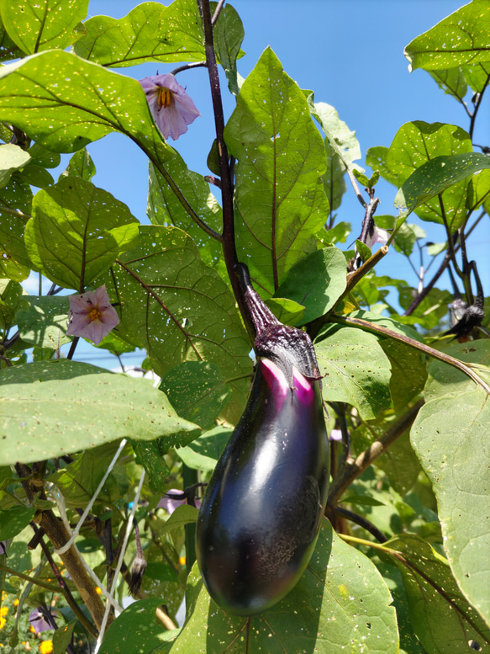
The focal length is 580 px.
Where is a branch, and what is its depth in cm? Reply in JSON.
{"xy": [59, 542], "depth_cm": 41.5}
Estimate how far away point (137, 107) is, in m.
0.34
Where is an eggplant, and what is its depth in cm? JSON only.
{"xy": [266, 474], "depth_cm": 27.9}
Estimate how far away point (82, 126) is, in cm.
36.1
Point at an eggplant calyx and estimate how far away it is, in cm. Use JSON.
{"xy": [278, 336], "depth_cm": 32.0}
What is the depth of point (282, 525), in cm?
27.3
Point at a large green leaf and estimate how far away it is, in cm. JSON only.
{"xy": [275, 172], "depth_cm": 37.3}
